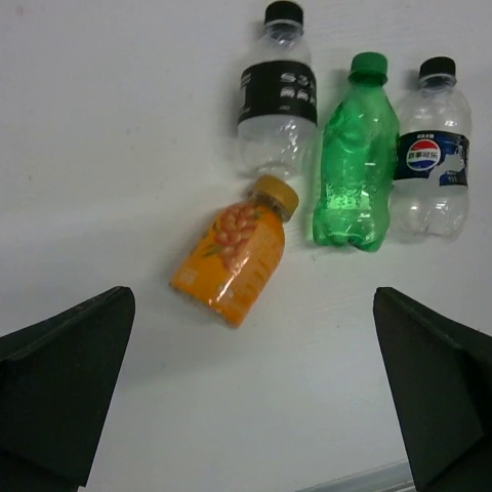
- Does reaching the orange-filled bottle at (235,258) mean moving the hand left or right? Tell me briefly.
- Left, no doubt.
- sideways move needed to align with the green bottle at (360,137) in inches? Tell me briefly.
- Just about 3in right.
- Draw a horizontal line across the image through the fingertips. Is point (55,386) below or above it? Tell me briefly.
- Point (55,386) appears below the fingertips in the image.
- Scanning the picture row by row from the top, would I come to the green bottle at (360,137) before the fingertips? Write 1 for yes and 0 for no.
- 1.
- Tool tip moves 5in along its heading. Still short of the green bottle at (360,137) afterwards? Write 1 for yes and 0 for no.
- 1
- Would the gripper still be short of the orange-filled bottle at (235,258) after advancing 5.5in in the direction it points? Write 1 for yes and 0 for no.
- 0
